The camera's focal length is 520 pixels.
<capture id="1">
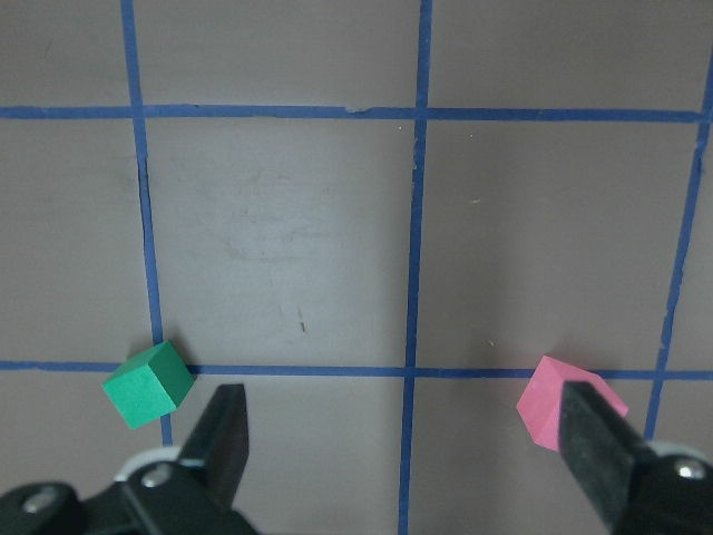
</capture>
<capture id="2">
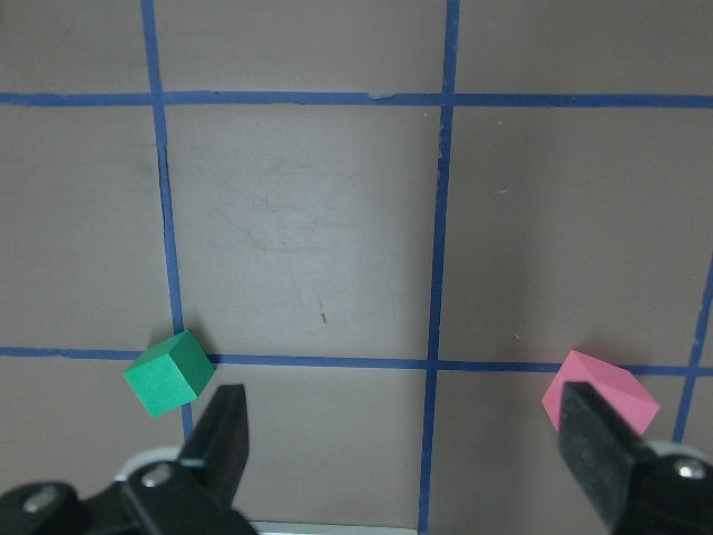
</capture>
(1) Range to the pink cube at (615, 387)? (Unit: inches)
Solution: 16.9 in
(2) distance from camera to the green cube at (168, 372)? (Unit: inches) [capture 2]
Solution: 17.5 in
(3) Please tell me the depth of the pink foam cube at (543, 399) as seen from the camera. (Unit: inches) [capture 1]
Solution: 18.2 in
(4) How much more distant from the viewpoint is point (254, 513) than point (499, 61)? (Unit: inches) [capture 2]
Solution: 5.5 in
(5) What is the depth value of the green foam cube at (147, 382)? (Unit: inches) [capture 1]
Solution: 17.6 in
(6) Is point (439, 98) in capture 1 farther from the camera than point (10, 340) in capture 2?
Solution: no
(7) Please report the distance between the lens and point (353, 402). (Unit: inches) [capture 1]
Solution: 20.0 in
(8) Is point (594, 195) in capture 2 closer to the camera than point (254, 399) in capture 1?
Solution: yes
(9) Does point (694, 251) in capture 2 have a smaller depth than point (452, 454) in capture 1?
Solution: yes
